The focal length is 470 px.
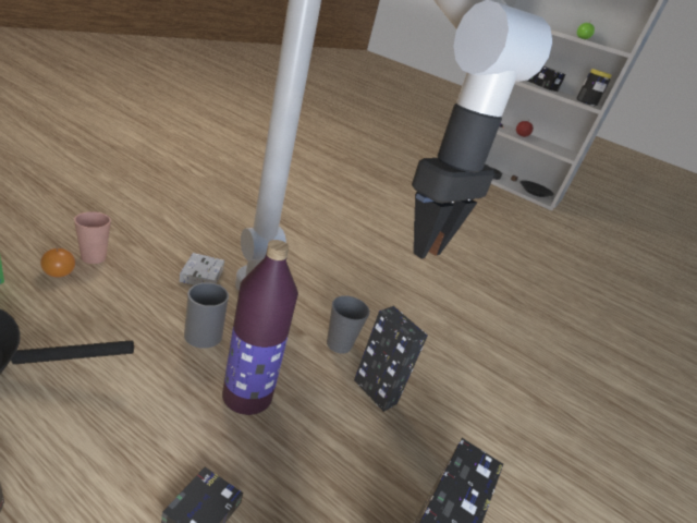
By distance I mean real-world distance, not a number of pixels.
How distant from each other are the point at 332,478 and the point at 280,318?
0.268 metres

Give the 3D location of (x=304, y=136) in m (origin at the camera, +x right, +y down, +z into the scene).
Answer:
(-0.196, -0.553, 2.105)

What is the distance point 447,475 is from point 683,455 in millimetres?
697

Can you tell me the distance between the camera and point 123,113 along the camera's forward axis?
1.791 m

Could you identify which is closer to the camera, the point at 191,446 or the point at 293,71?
the point at 191,446

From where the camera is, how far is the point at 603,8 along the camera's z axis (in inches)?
76.65

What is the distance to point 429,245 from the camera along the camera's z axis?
60.7cm

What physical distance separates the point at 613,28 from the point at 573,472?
1.850m

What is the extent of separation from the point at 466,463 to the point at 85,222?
34.95 inches

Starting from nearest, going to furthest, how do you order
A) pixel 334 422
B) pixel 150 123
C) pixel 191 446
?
pixel 191 446, pixel 334 422, pixel 150 123

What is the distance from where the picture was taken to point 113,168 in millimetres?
1409

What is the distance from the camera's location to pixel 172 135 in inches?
68.25

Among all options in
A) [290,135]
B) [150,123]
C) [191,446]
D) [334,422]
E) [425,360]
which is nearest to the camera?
[191,446]

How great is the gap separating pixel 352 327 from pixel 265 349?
0.824 ft

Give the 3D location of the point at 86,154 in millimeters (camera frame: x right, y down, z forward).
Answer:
(-795, -326, 1441)

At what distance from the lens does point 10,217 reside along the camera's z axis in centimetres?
108.6

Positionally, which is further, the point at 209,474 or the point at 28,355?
the point at 28,355

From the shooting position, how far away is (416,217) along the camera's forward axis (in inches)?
23.58

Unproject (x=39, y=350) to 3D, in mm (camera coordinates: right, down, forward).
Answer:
(-481, 138, 740)

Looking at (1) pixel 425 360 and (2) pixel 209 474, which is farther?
(1) pixel 425 360

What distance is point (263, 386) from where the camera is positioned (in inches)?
30.30

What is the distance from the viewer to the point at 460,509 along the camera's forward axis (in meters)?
0.568

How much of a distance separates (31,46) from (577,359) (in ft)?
8.530
